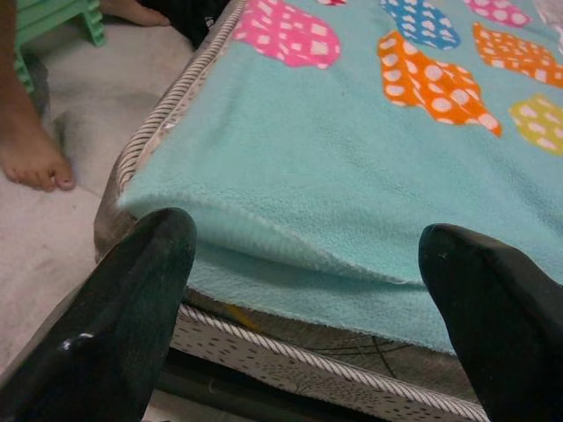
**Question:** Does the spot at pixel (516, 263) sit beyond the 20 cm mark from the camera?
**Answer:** No.

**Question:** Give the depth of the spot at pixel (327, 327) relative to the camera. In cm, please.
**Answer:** 22.3

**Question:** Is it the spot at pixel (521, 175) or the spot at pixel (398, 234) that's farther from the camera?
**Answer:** spot at pixel (521, 175)

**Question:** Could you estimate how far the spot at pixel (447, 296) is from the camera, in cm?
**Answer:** 8.8

